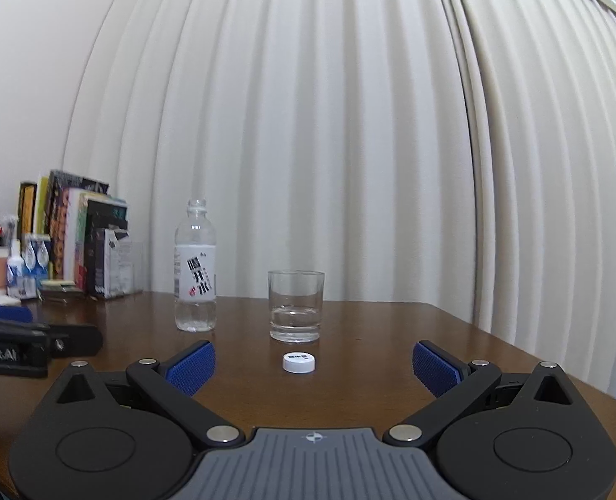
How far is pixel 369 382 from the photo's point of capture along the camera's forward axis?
0.808 ft

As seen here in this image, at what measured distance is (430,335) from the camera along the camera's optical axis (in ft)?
1.274

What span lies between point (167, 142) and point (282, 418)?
2.656ft

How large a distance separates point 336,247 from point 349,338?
16.46 inches

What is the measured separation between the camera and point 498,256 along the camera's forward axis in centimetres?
66.5

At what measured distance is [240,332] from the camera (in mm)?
404

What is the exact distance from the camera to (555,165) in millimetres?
671

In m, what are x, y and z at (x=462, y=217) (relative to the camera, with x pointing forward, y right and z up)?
(0.728, 0.392, 0.088)

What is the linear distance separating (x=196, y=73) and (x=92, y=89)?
1.426ft

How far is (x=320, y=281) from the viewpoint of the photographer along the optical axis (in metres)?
0.386

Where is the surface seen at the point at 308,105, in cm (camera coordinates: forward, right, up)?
(78.6, 0.0, 39.1)

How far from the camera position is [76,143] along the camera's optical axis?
81.0 centimetres

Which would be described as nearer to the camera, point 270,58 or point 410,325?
point 410,325

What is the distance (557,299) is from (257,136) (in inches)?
37.02

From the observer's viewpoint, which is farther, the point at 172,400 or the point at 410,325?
the point at 410,325

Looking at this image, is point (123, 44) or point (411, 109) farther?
point (123, 44)

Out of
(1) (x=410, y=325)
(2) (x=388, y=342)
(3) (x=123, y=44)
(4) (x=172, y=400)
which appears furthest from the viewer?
(3) (x=123, y=44)

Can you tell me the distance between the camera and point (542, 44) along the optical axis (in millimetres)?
662

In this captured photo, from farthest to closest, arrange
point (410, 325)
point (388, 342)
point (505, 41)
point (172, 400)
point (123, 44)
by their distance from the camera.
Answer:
1. point (123, 44)
2. point (505, 41)
3. point (410, 325)
4. point (388, 342)
5. point (172, 400)

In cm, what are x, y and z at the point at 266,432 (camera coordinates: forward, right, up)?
(5.6, -0.9, -3.7)

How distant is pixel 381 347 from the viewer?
34.9cm

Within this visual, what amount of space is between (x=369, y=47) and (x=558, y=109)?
0.616 metres

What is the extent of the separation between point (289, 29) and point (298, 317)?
87.6 centimetres
